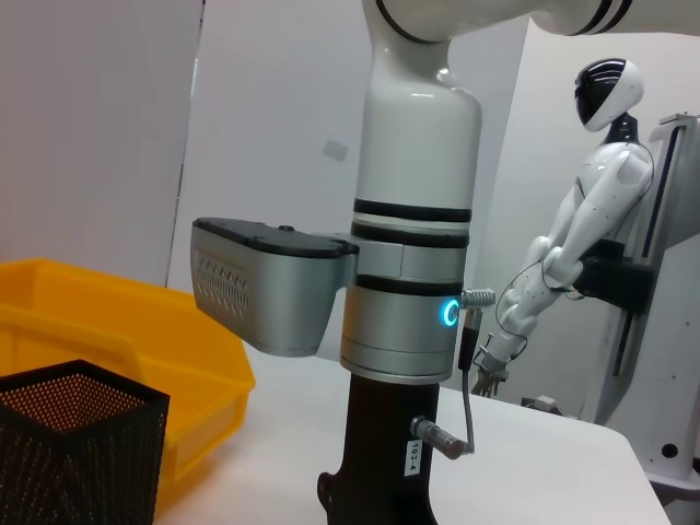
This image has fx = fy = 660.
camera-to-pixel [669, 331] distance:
6.4 feet.
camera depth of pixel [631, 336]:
6.6 feet.
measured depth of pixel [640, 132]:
8.0 feet.
